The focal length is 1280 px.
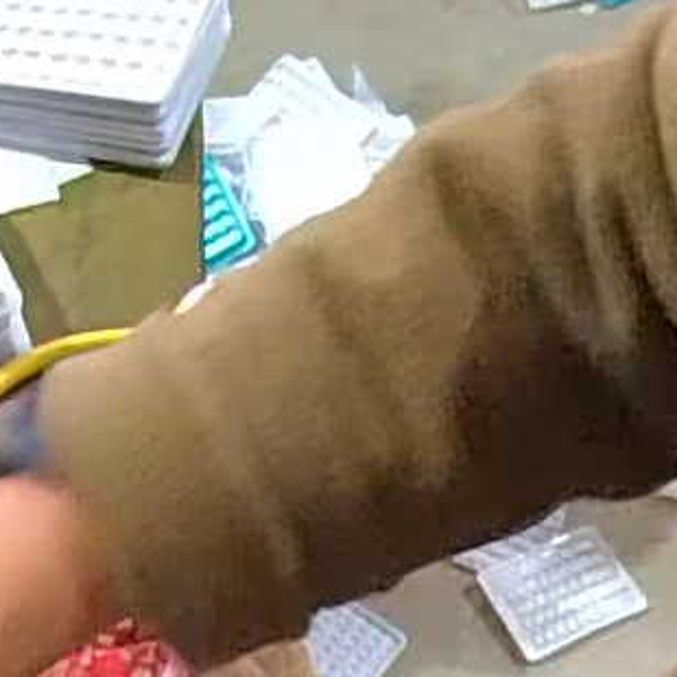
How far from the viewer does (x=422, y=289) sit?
303 millimetres

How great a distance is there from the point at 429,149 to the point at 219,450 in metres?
0.094

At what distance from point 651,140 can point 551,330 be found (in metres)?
0.048

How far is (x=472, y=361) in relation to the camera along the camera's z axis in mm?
302

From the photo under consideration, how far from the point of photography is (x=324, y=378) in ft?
0.966

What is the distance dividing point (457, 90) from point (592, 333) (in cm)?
146.1

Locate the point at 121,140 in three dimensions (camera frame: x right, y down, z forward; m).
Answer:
(-0.091, -0.082, 0.532)

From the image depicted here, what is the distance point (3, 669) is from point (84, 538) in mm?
36

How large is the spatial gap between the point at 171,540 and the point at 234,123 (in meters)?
0.801

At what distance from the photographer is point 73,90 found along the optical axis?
0.520 metres

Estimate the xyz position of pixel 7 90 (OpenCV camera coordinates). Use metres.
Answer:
(-0.138, -0.103, 0.526)

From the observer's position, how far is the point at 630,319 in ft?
1.008

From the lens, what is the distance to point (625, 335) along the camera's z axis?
308 millimetres

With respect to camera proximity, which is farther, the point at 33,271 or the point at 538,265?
the point at 33,271

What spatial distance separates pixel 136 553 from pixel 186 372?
0.043 metres

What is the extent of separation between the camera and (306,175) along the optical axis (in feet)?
3.443

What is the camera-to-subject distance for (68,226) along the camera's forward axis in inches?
20.70

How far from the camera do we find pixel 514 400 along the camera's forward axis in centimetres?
30.8

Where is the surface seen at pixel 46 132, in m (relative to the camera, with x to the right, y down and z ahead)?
(-0.124, -0.087, 0.537)
